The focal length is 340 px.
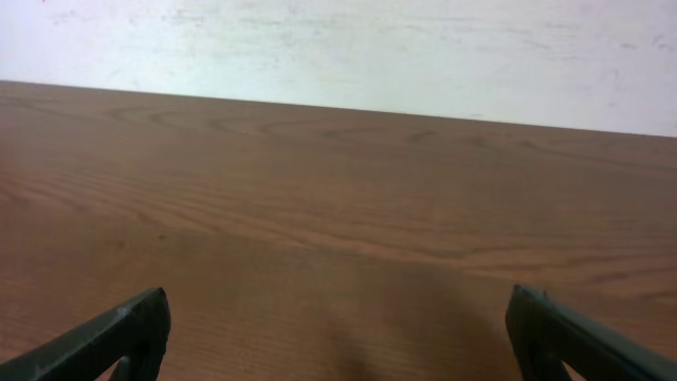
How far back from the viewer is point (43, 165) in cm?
46.3

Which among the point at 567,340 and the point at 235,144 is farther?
the point at 235,144

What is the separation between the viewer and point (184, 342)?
0.851ft

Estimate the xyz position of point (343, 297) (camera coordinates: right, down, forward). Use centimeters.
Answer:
(0.7, 9.3, 29.3)

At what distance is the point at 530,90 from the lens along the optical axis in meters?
0.54

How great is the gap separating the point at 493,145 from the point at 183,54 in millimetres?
562

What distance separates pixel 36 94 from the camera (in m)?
0.67

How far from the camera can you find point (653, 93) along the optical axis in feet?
1.66

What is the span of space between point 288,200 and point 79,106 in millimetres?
500

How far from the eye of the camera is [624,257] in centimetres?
32.9

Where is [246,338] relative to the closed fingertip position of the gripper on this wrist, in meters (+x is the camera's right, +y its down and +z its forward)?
(-0.067, 0.080, 0.167)

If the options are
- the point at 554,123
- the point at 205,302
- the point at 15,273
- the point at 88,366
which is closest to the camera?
the point at 88,366

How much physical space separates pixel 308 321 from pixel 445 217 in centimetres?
19.1

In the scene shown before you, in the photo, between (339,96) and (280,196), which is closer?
(280,196)

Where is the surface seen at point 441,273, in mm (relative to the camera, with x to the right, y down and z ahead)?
(97, 77, 313)

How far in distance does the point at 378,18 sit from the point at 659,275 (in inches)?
18.32

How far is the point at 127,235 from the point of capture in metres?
0.35

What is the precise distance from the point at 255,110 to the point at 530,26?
0.45 meters

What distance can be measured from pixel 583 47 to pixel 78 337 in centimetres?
63.5

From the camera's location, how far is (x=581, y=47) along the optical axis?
0.49 meters

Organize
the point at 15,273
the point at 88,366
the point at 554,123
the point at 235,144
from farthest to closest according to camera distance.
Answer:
the point at 554,123
the point at 235,144
the point at 15,273
the point at 88,366

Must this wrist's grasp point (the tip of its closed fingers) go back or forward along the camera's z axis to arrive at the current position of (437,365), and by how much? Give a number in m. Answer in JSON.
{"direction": "forward", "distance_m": 0.150}

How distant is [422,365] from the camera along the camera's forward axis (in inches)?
9.66

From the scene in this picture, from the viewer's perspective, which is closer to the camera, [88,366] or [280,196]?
[88,366]

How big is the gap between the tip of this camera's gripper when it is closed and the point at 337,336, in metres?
0.19

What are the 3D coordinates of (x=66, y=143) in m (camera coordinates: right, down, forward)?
(-0.407, -0.068, 0.513)

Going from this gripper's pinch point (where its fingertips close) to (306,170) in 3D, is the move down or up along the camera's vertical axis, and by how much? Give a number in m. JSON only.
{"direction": "up", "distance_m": 0.058}
